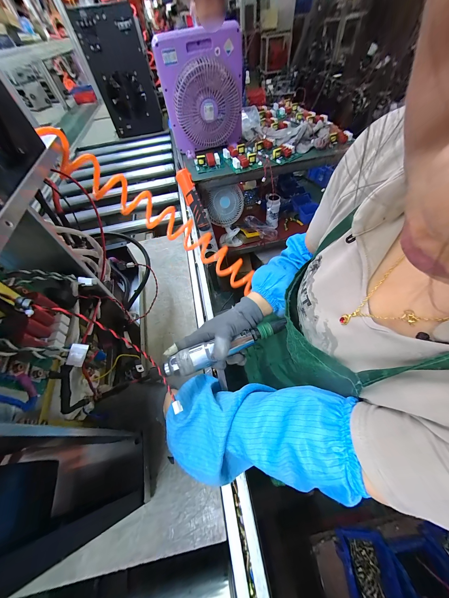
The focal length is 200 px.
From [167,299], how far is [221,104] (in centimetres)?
83.7

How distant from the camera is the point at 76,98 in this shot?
1.675 metres

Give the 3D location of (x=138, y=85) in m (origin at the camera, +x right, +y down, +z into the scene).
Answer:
(-0.441, -1.097, 1.023)

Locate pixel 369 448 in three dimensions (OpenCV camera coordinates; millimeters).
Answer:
(124, 129, 171)

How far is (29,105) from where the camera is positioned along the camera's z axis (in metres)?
1.601

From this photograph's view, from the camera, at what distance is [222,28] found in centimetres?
68.3

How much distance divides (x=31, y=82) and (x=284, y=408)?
105.03 inches

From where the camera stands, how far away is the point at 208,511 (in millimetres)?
295

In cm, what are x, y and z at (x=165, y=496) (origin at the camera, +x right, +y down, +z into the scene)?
(-9.2, 30.7, 30.9)

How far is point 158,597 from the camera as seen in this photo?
0.273 meters

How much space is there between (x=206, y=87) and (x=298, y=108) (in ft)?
2.204

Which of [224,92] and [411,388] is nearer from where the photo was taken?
[411,388]

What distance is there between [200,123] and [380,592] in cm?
149.5

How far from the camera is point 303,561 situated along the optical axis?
52.5 centimetres

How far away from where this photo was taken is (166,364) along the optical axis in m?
0.333

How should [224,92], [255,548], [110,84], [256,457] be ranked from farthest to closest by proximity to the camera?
[110,84] > [224,92] > [255,548] > [256,457]

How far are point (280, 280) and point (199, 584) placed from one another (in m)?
0.458

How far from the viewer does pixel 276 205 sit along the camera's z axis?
3.571 ft

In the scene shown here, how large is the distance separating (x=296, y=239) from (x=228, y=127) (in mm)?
779

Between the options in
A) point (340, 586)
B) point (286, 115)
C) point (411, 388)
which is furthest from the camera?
point (286, 115)

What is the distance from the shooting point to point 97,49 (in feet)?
2.959

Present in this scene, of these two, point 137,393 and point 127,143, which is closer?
point 137,393

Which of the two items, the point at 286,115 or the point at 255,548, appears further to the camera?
the point at 286,115
